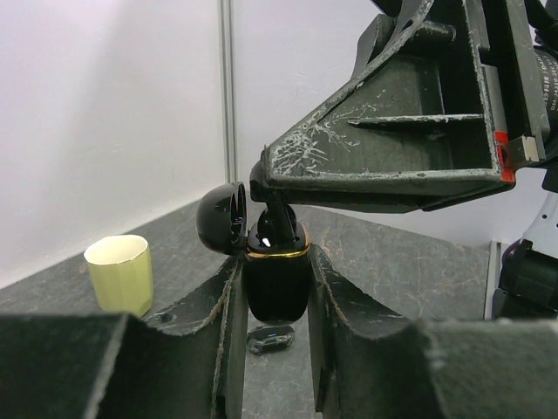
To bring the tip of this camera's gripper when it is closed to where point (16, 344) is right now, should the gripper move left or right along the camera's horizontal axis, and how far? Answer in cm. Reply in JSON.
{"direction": "left", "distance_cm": 2.4}

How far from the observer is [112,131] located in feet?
2.343

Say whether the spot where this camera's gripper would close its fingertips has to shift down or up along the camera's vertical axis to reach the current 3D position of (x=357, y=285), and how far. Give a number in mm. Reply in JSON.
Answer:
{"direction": "down", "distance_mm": 113}

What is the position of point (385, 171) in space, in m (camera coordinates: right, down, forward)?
(0.036, -0.014, 0.121)

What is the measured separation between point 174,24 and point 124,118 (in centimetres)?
25.2

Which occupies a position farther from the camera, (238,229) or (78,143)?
(78,143)

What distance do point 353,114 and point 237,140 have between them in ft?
3.064

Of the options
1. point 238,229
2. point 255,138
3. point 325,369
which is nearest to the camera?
point 325,369

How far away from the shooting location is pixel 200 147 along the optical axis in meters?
0.945

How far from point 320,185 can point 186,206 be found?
829mm

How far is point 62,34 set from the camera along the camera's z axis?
1.945ft

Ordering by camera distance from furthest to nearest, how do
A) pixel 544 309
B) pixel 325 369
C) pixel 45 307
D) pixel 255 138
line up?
1. pixel 255 138
2. pixel 45 307
3. pixel 544 309
4. pixel 325 369

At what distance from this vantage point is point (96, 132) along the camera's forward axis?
0.685 meters

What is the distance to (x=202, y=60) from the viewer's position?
0.878 meters

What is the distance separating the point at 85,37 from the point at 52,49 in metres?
0.065

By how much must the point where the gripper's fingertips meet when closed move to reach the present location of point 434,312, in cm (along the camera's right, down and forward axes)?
(24.3, 14.3, 39.6)

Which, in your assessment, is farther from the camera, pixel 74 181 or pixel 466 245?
pixel 466 245

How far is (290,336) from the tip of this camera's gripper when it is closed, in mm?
350

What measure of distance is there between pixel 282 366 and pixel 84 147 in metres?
0.562

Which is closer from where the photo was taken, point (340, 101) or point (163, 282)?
point (340, 101)

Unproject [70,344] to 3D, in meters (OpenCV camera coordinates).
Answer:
(-0.020, 0.013, 0.032)

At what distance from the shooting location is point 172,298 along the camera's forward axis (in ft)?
1.835

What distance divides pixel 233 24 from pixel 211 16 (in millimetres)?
61

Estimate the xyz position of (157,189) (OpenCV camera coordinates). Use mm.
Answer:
(-316, -53, 852)

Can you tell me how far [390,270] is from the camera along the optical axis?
65.0 centimetres

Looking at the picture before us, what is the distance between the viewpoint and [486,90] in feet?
0.406

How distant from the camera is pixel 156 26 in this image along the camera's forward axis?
74.3cm
